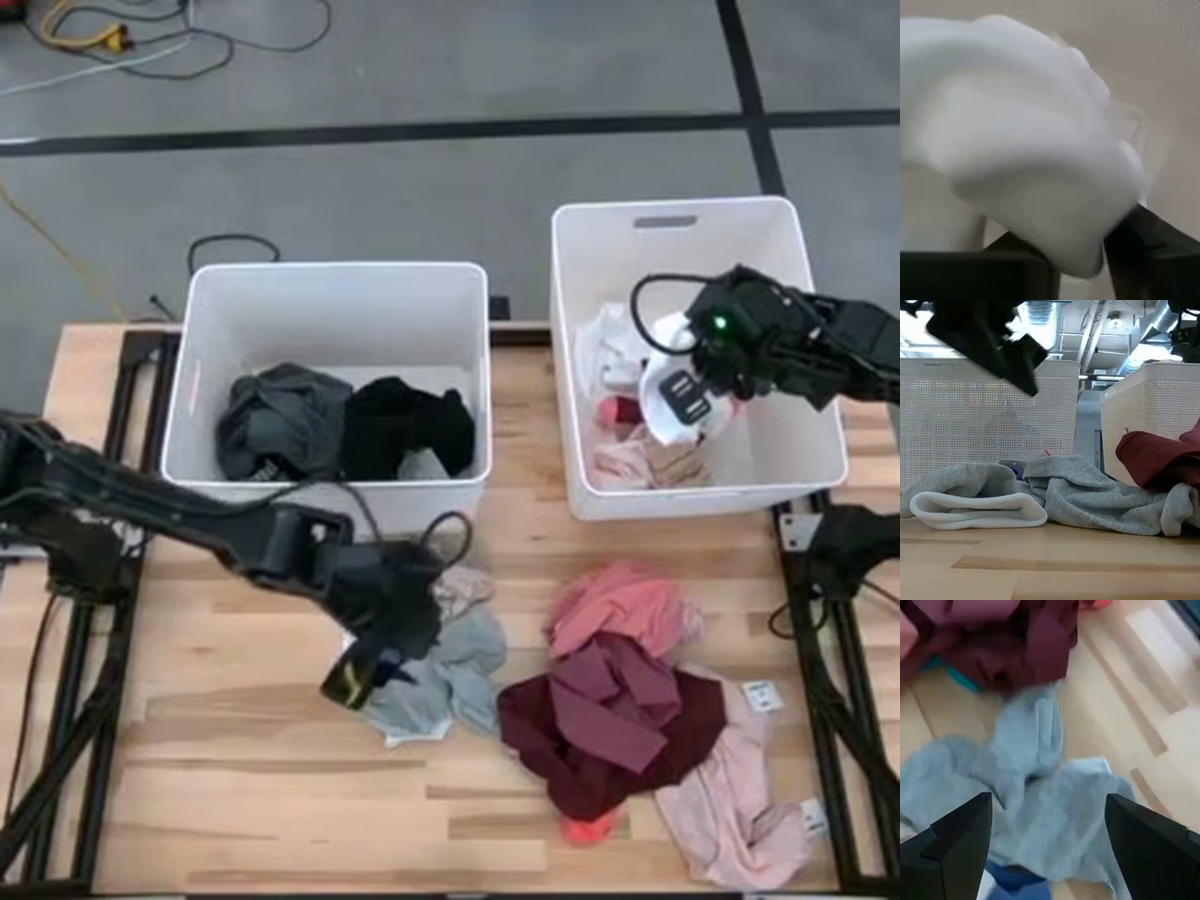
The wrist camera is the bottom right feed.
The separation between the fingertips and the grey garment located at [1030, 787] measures 9.5 cm.
